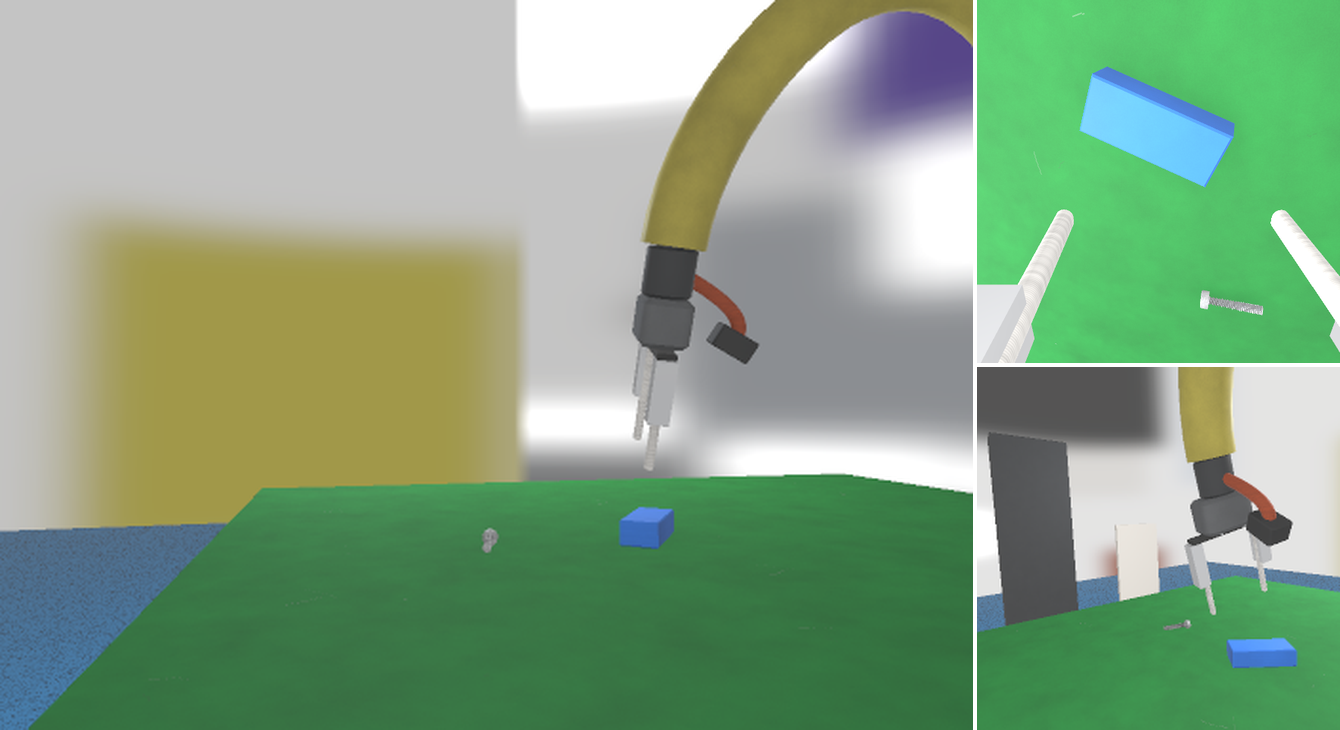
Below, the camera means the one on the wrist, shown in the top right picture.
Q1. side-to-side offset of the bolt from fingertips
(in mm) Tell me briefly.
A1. That's 58 mm to the right.

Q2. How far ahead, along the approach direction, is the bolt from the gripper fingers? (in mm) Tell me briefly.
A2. About 84 mm, forward only.

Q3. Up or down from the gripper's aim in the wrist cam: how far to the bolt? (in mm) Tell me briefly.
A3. Target offset 141 mm down.

